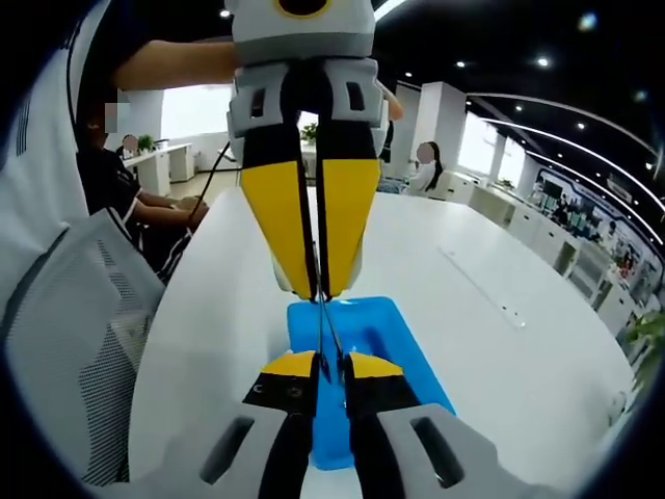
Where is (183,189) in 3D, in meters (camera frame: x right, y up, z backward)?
(-2.526, 1.081, -2.927)

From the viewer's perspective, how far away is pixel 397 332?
227 mm

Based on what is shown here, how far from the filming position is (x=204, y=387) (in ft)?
0.546

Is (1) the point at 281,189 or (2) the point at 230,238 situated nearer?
(1) the point at 281,189

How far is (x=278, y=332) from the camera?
0.826ft

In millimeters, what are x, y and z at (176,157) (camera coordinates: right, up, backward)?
(-2931, 1793, -2991)

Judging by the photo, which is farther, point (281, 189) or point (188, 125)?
point (188, 125)

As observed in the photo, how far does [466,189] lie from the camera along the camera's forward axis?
2.776 meters

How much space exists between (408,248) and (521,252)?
56.2 centimetres

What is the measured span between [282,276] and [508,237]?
102.6 centimetres

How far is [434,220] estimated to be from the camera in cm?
69.2

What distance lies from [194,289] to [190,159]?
4446 millimetres

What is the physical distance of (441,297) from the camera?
13.69 inches

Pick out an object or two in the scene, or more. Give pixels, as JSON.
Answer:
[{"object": "tweezers", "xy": [333, 329]}]

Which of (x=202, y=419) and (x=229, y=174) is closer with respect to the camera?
(x=202, y=419)

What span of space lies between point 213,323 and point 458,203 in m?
3.589

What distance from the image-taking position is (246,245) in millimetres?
404

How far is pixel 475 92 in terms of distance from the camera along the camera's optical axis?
2.723 m
